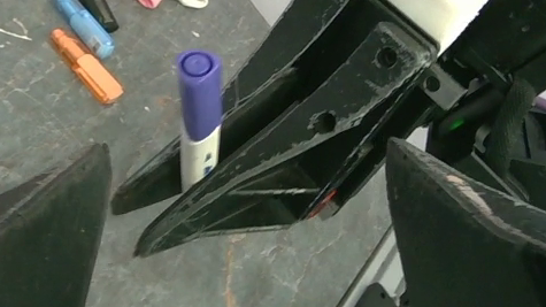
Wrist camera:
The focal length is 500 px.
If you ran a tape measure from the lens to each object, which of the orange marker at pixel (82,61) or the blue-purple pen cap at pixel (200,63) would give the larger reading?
the orange marker
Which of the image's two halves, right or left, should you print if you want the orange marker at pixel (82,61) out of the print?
right
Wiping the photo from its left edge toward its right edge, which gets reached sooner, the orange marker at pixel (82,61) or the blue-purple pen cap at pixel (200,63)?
the orange marker
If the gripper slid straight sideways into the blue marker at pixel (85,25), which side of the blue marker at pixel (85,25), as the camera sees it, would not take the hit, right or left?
left
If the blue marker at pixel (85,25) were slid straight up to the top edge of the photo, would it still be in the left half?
yes
